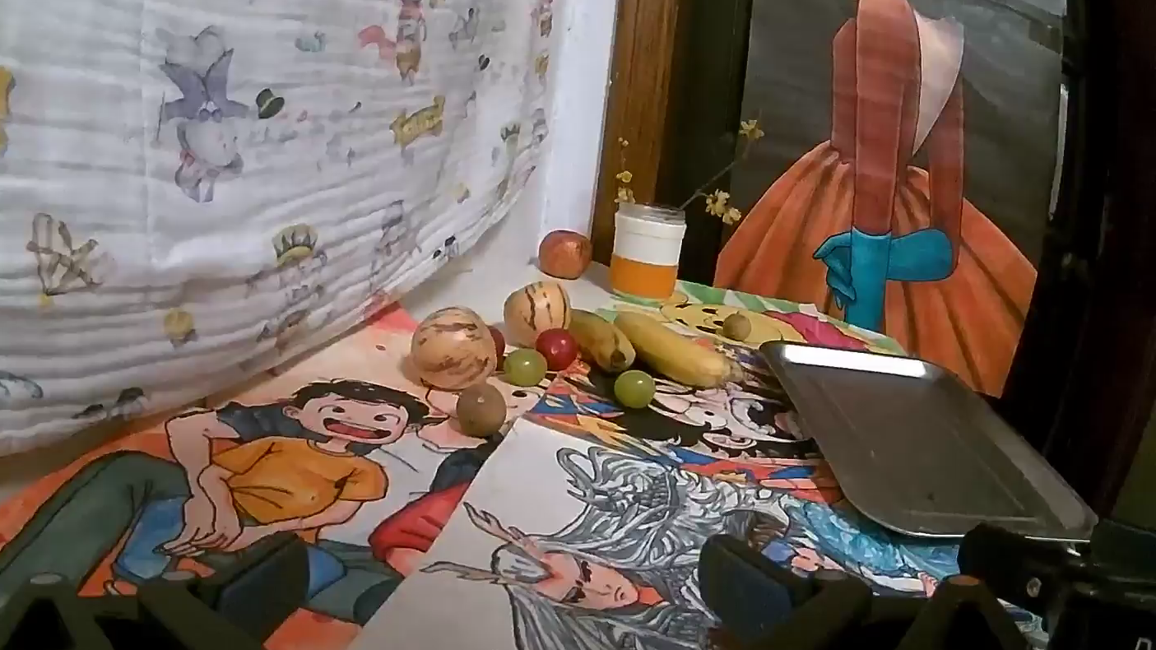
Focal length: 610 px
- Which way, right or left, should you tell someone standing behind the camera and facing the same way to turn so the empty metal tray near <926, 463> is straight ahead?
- Right.
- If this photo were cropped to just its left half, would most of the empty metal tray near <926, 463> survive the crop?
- No.
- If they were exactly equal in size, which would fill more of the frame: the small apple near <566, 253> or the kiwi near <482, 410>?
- The kiwi.
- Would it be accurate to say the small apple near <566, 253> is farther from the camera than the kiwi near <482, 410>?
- Yes.
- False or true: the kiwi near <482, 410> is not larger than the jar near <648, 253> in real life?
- True.
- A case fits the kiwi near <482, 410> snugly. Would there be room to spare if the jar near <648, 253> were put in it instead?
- No.
